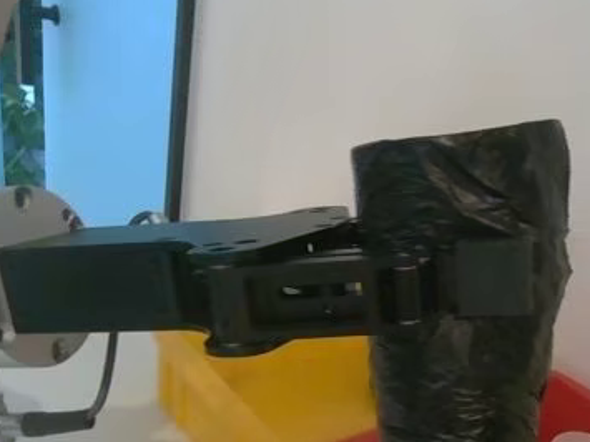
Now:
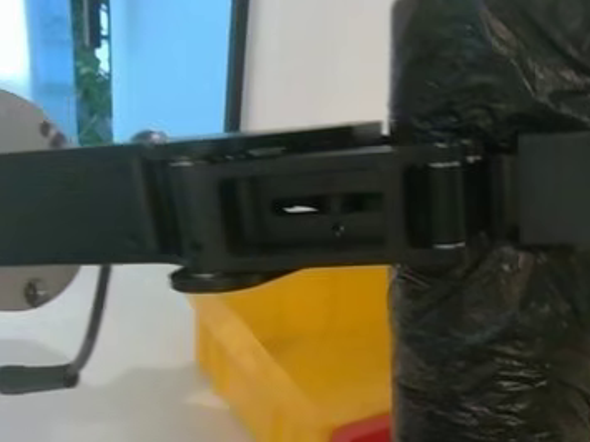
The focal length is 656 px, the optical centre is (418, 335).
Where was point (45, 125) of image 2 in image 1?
[66, 212]
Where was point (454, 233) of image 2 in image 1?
[413, 313]
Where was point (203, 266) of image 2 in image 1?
[231, 338]
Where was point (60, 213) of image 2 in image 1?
[100, 292]
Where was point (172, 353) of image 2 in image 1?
[134, 392]
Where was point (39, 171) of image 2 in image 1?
[83, 261]
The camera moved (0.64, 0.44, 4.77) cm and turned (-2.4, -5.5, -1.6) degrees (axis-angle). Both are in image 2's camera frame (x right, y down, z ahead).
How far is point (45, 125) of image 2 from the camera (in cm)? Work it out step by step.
Match in image 1: (66, 212)
Lens distortion: small
With the camera's turn undone = (66, 212) rotated by (2.4, 5.5, 1.6) degrees = (144, 181)
Disparity in x = 144 - 45 = 99 px
Pixels from centre = 144 - 418 = -274 px
Depth = (focal length * move right - pixels from centre * move ahead) / disparity = (656 * 0.64 - (-274) * 4.77) / 99 = (419.84 - (-1306.98)) / 99 = 1726.82 / 99 = 17.4 cm
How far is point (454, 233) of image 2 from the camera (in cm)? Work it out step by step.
Match in image 1: (413, 313)
Lens distortion: small
With the camera's turn undone = (413, 313) rotated by (2.4, 5.5, 1.6) degrees = (477, 286)
Disparity in y = 286 - 233 = 53 px
Pixels from centre = 286 - 335 = -49 px
Depth = (focal length * move down - pixels from centre * move ahead) / disparity = (656 * 0.44 - (-49) * 4.77) / 53 = (288.64 - (-233.73)) / 53 = 522.37 / 53 = 9.9 cm
